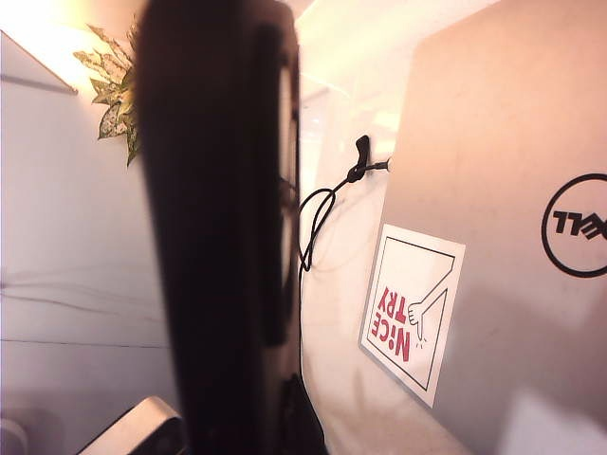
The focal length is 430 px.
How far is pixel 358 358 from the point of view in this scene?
1.181 feet

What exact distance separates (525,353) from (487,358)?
0.074ft

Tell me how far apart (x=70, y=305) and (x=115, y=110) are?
0.45 meters

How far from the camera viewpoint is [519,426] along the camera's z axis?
0.18m

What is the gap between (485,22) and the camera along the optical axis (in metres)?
0.24

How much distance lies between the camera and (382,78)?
1.300 ft

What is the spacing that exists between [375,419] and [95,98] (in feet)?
3.16

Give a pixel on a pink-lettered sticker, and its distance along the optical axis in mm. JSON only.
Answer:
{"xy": [409, 309], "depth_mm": 267}

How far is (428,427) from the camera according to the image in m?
0.26

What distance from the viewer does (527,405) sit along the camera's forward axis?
178mm

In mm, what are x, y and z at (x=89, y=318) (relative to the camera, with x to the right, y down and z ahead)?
(-459, 192, 907)

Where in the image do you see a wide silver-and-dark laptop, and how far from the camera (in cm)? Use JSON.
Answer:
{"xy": [504, 141], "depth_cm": 21.1}

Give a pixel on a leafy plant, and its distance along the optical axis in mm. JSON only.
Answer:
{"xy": [118, 104], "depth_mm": 1006}

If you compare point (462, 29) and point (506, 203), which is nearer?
point (506, 203)

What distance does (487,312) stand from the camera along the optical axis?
205 mm

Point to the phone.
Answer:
[218, 238]

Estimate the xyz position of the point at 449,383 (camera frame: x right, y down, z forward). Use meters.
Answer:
(0.073, 0.082, 0.225)

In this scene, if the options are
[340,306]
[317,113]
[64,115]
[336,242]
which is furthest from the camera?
[64,115]

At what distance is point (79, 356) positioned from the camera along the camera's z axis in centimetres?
88.2

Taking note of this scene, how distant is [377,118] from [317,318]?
0.21 m

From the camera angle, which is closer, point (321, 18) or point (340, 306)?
point (340, 306)
